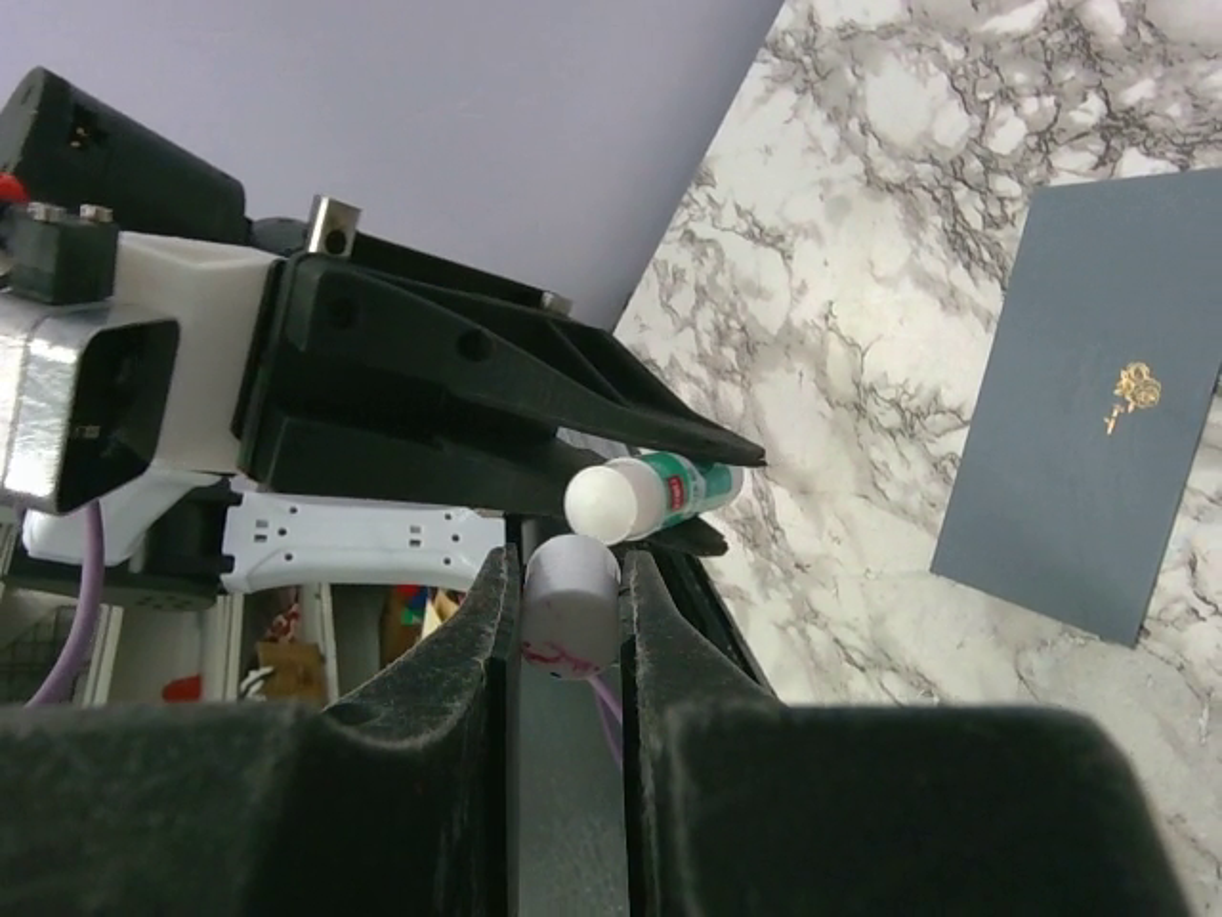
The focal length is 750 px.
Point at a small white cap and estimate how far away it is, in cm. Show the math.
Location: (600, 497)
Edges: (566, 505), (638, 505)
Span in the image = 638 − 566 = 72 px
Real span ≈ 1.6 cm
Depth = focal length × real span / span in the image = 750 × 1.6 / 72 = 16.7 cm
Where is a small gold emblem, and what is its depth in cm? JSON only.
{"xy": [1138, 390], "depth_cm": 35.1}
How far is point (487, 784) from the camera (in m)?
0.071
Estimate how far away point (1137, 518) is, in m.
0.344
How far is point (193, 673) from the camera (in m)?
2.610
